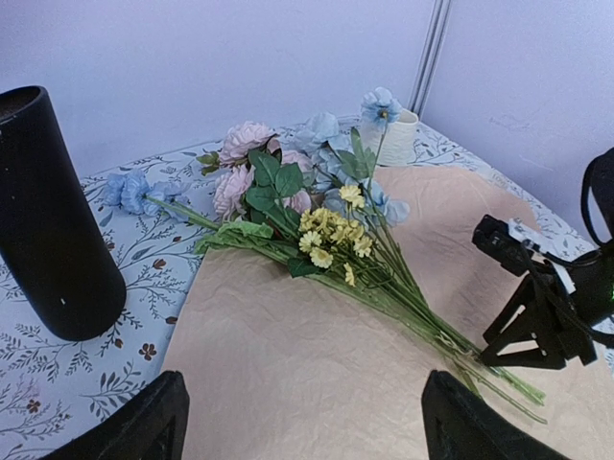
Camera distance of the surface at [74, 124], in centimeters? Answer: 37.1
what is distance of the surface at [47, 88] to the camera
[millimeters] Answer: 316
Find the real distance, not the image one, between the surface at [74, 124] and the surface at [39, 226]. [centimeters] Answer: 29.2
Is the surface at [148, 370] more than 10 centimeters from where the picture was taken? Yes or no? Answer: Yes
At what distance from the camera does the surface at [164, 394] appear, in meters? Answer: 0.078
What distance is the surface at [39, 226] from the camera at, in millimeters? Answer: 168
